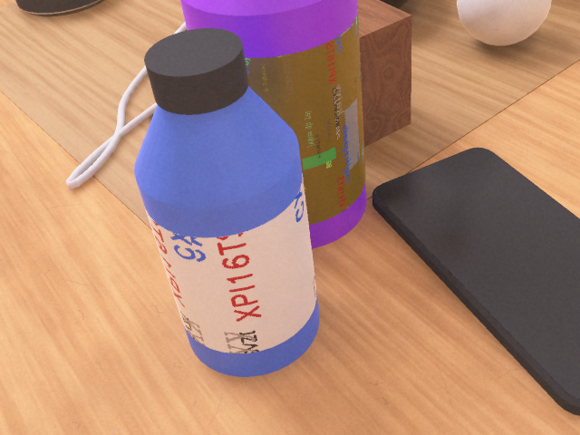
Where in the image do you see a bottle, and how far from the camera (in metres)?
(227, 207), 0.211 metres

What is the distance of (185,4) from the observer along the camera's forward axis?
0.26m

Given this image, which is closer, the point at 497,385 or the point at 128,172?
the point at 497,385

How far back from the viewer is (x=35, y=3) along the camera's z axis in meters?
0.54

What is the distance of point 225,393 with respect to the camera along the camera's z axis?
26.4 centimetres

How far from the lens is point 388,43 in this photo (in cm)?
34.3

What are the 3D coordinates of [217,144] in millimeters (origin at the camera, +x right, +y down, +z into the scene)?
(-22, -22, 207)

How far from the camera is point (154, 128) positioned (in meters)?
0.22

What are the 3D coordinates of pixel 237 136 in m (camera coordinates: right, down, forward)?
(-0.016, -0.025, 0.209)

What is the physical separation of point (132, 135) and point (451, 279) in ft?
0.71

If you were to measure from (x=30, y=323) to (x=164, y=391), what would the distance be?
0.08 metres

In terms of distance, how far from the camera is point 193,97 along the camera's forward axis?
19.9cm

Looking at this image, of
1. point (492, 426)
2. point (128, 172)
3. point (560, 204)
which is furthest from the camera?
point (128, 172)

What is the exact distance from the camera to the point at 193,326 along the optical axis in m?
0.26

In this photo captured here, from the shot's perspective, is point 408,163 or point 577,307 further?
point 408,163

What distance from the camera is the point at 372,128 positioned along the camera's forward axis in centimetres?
36.9

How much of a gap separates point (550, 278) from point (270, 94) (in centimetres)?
13.6

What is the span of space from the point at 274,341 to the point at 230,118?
3.62 inches
